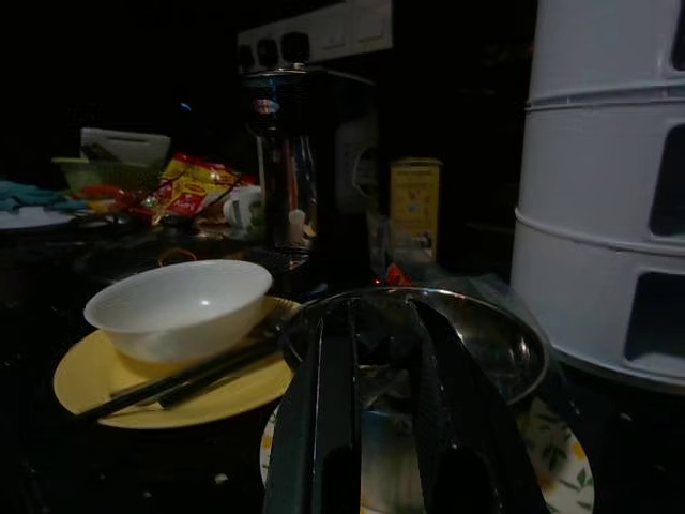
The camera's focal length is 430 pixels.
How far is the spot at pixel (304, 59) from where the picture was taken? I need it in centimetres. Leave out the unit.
75.6

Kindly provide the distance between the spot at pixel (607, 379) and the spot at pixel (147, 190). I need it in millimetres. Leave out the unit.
904

